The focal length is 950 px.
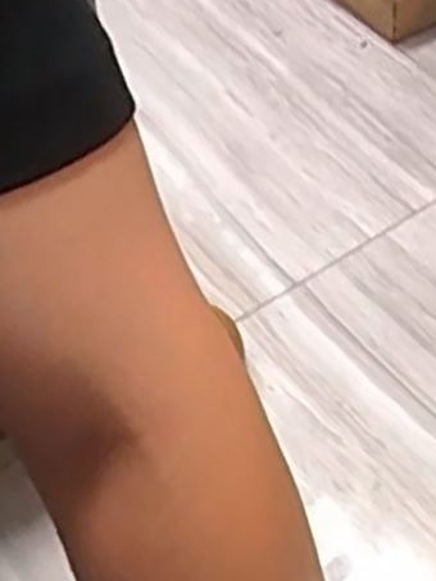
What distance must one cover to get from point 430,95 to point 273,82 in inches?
5.77

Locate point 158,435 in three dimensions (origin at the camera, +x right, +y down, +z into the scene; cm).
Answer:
(-1.7, 4.3, 27.9)

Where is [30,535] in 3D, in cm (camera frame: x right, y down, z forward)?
(-12.5, 16.3, 63.4)

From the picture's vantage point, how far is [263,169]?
0.843m

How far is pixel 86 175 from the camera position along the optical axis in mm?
272

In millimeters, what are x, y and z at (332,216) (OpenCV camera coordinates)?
(96, -62, 797)

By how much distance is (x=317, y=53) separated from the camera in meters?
0.928

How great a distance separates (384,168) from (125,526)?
0.593 metres

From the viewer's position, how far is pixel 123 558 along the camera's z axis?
29.8 centimetres

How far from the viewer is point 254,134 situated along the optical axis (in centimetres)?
86.7

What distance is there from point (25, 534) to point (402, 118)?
0.491 m

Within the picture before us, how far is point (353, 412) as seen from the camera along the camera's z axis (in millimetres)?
669

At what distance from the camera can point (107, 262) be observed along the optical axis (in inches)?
11.02

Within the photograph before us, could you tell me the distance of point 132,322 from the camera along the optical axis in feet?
0.927

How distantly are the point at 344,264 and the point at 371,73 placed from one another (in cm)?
23.9

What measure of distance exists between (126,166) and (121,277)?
3.3cm

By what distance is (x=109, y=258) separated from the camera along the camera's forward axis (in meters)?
0.280
